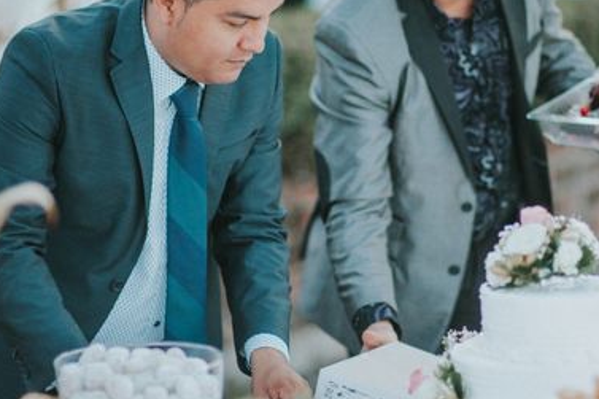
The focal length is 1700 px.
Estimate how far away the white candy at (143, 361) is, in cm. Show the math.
Endpoints: (127, 360), (158, 360)
Actual size ≈ 4.6 cm
Size in pixels = 158 − 127 = 31 px
Distance from the camera = focal length × actual size ÷ size in pixels = 1700 × 4.6 ÷ 31 = 252.3 cm
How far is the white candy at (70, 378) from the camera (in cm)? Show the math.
Endpoints: (69, 363), (69, 394)
Actual size ≈ 4.5 cm
Size in pixels = 394 − 363 = 31 px
Distance from the camera = focal length × actual size ÷ size in pixels = 1700 × 4.5 ÷ 31 = 246.8 cm
